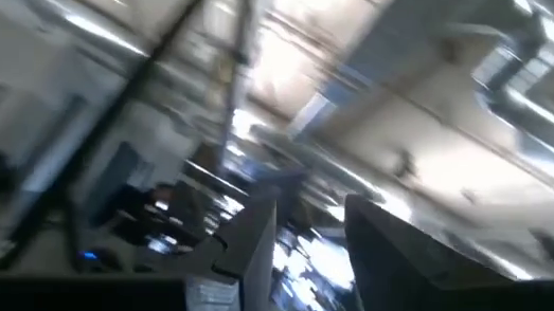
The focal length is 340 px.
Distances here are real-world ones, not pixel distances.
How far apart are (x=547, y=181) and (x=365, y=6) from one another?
84.88 inches

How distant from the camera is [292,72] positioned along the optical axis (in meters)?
3.086

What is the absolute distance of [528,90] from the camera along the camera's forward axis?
1911mm

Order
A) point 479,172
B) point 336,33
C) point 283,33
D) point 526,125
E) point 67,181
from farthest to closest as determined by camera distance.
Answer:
point 479,172
point 283,33
point 336,33
point 526,125
point 67,181

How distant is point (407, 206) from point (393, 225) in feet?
13.853

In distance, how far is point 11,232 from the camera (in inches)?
26.23

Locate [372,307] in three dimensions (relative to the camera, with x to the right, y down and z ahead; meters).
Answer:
(0.024, 0.038, 0.086)

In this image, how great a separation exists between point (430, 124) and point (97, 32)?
321.1cm

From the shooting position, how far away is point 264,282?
0.087m

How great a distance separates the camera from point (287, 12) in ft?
8.411

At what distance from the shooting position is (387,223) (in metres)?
0.082

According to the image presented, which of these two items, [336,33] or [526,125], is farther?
[336,33]

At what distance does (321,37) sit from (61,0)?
2.488m

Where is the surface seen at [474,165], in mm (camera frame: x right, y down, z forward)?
(1809, 93, 3100)

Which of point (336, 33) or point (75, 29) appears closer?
point (336, 33)

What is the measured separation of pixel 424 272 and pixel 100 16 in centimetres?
392.4

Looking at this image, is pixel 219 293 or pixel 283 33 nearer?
pixel 219 293

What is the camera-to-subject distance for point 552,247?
338.8 centimetres

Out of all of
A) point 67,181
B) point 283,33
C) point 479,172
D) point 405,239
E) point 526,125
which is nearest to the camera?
point 405,239

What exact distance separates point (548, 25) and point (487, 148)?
1.518 m

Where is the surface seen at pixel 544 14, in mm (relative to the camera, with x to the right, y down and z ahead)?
(1239, -653, 1526)

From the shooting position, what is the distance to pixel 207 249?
0.070 m

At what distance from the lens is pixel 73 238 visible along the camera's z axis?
0.688 m
